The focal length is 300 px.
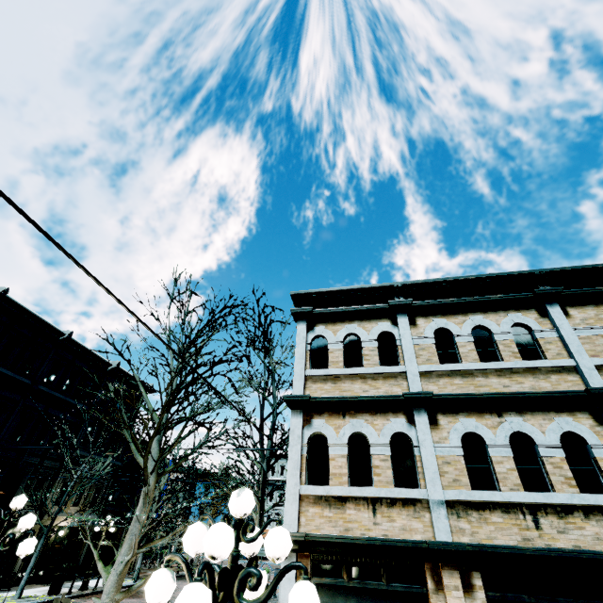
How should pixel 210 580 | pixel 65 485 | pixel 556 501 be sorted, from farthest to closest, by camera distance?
pixel 65 485
pixel 556 501
pixel 210 580

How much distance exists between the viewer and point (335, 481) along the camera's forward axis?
6.79m

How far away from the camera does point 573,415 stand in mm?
6664

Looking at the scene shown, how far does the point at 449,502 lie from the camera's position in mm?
6172

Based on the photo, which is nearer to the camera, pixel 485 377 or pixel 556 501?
pixel 556 501

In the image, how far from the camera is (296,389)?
26.7 ft

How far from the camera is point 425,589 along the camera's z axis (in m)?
5.58

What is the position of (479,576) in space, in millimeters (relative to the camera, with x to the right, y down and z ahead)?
(3215, 4971, 5457)

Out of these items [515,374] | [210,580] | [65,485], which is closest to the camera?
[210,580]

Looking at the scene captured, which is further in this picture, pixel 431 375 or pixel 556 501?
pixel 431 375

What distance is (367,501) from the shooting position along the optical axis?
21.2 ft

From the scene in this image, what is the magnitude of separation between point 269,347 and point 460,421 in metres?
13.7

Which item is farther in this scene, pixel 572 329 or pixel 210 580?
pixel 572 329

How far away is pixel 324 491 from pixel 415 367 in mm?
3671

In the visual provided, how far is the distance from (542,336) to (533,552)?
15.8 ft

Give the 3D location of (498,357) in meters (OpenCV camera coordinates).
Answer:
(5.18, 1.47, 7.91)

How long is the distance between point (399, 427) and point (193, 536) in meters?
5.65

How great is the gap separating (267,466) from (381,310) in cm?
1106

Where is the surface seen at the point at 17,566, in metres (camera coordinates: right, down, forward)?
(-17.17, 16.03, 18.22)

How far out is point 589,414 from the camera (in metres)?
6.63

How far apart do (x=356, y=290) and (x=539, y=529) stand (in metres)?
6.66

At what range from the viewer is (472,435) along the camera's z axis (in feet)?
22.8

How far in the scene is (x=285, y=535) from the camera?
2.59 m
